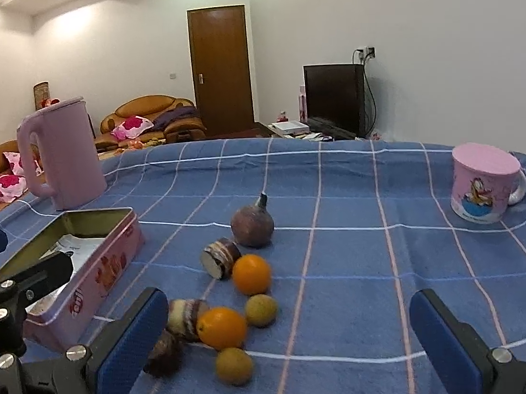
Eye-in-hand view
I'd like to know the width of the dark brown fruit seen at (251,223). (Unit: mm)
A gripper closing on the dark brown fruit seen at (251,223) needs an opening of about 46 millimeters.
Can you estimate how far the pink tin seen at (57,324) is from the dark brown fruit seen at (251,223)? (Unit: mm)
The real-world distance between the dark brown fruit seen at (251,223) and the pink tin seen at (57,324) is approximately 225 millimeters.
